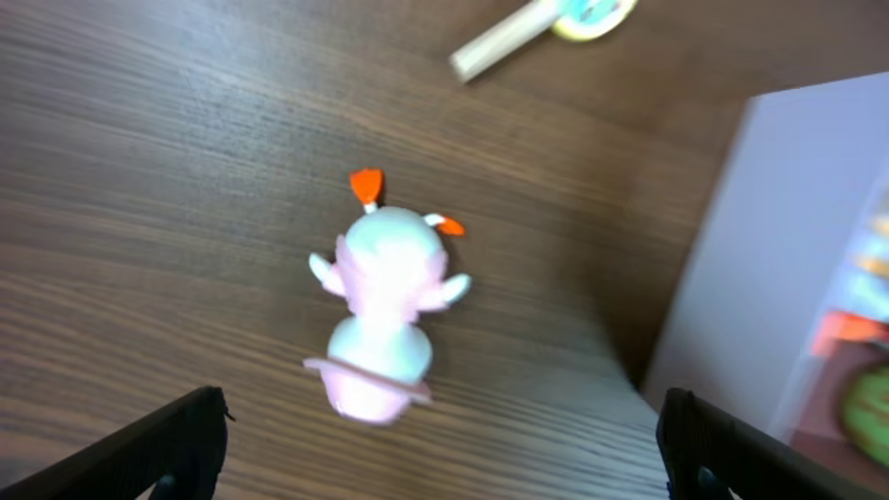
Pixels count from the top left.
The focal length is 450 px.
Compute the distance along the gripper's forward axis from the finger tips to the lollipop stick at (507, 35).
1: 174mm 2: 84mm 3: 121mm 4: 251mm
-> 1: 174mm
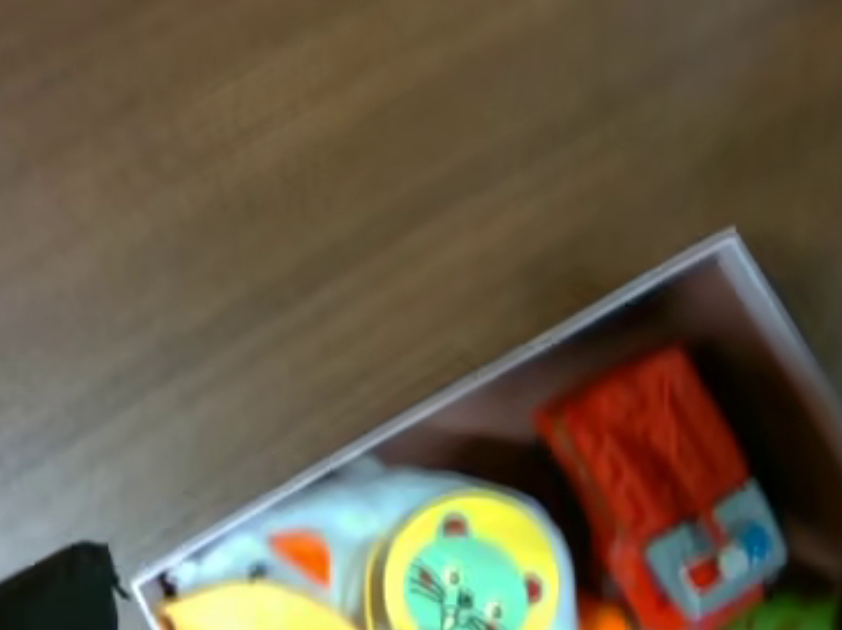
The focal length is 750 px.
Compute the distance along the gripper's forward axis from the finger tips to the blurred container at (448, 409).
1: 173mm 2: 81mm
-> 1: 173mm
